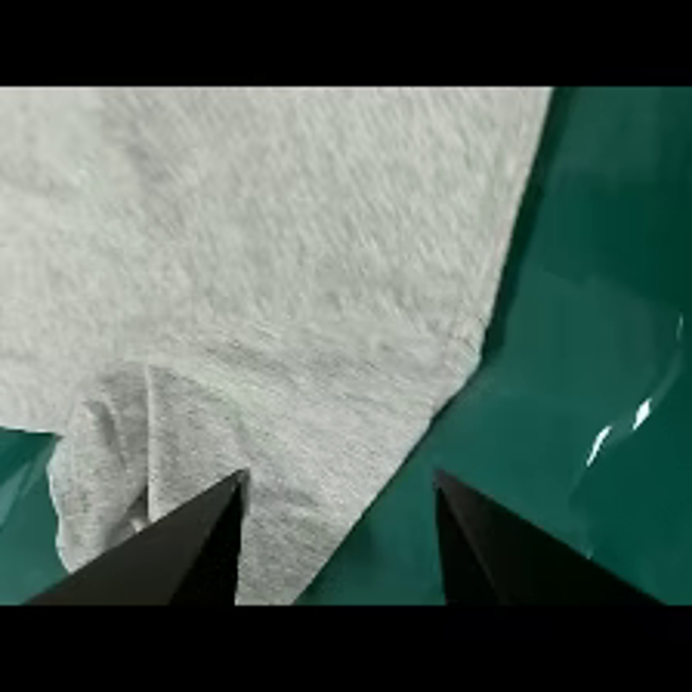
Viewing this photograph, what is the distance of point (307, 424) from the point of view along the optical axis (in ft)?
0.968

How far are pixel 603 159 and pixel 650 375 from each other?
0.071 metres

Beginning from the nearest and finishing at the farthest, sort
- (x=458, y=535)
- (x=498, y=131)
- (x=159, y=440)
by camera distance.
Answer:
(x=458, y=535), (x=498, y=131), (x=159, y=440)

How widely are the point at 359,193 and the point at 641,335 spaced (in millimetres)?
104

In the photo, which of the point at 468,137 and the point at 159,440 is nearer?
the point at 468,137

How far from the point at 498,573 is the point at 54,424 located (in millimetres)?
298

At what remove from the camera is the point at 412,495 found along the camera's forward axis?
0.291 m

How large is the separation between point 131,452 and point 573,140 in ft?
0.771

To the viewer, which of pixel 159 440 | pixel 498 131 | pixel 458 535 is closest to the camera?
pixel 458 535

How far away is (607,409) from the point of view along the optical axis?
0.242 m

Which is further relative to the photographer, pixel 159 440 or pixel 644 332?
pixel 159 440

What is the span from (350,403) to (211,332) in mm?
67

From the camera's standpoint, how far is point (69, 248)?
0.316 meters

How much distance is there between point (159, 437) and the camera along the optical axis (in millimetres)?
330

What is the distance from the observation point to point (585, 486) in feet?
0.842

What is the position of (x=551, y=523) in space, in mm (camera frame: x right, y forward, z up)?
(95, 269, -53)

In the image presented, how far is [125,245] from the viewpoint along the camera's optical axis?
0.989ft

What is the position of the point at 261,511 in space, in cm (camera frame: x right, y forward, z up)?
(-1.7, 32.0, -5.7)

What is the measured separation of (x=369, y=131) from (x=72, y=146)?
0.131 meters

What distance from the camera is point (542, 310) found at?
238 millimetres

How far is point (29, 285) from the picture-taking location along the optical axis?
1.098 ft

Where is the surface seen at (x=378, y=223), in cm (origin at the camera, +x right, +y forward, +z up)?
(2.8, 24.8, 5.6)

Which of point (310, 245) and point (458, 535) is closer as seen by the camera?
point (458, 535)
